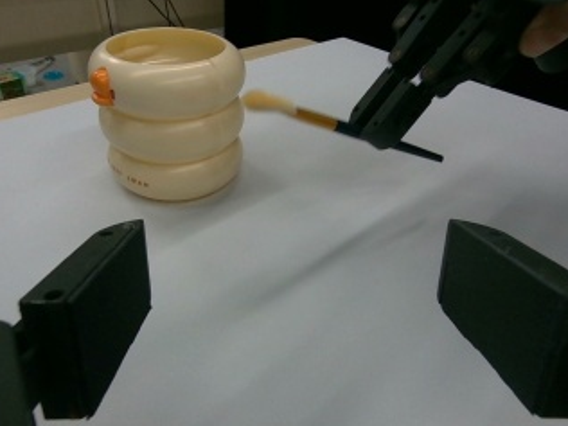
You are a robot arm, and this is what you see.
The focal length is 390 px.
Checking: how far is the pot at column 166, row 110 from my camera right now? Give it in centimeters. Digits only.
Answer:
23.2
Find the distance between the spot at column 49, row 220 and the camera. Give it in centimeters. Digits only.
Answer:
25.8
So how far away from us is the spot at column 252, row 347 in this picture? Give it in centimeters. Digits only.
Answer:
20.2
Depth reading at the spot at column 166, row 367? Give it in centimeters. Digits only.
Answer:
18.8
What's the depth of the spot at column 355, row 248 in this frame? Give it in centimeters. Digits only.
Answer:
26.7
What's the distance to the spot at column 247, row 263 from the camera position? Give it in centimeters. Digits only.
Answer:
24.7
